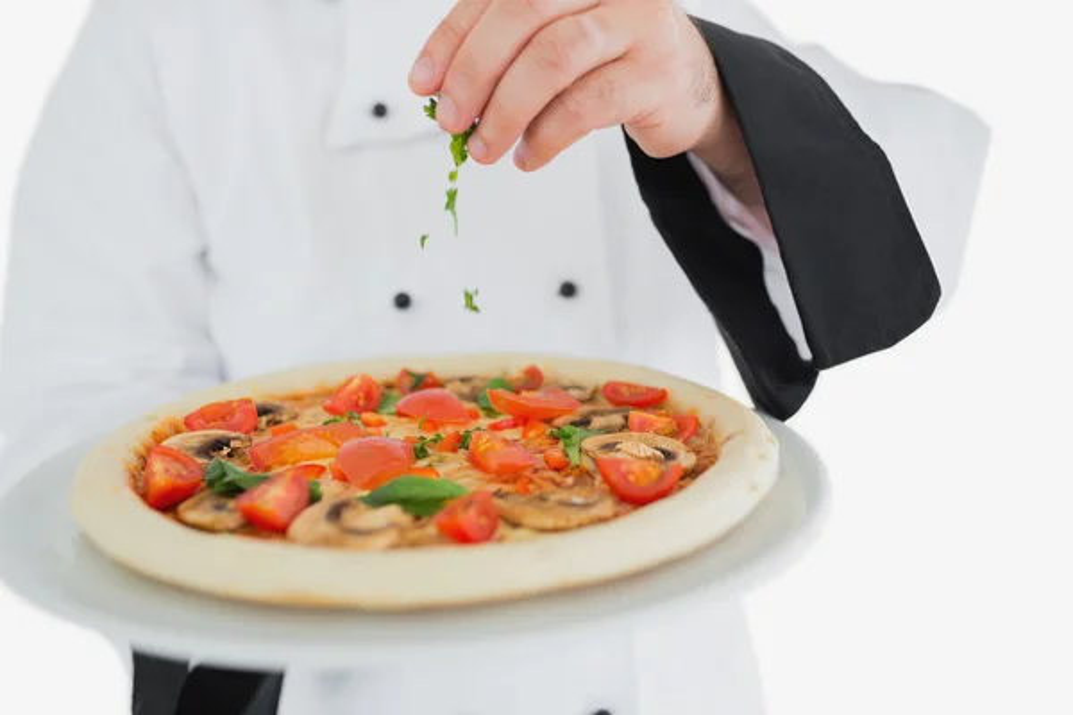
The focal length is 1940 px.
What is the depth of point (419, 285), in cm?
111.6
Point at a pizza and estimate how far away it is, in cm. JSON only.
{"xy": [426, 479], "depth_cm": 80.2}
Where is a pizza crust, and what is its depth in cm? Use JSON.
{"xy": [424, 563], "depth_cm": 75.4}
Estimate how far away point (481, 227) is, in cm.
112.2
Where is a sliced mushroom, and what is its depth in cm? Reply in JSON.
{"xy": [351, 524], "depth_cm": 79.2}
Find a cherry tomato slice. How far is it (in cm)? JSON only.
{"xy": [303, 445], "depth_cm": 88.4}
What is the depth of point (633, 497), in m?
0.830
